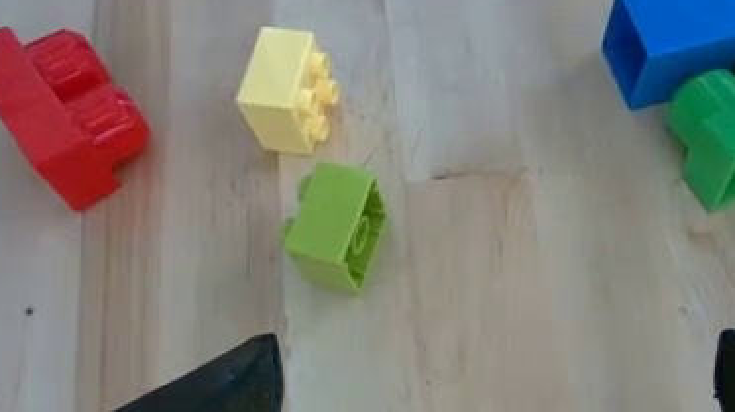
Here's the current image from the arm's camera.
If the green brick at (333, 232) were shoved sideways into the blue brick at (690, 22), which side of the green brick at (333, 232) would take the hit, left or right, as the camera sees it? Answer: Right
Pushing the blue brick at (690, 22) over toward the yellow brick at (289, 91): left or right, camera view? Answer: Left
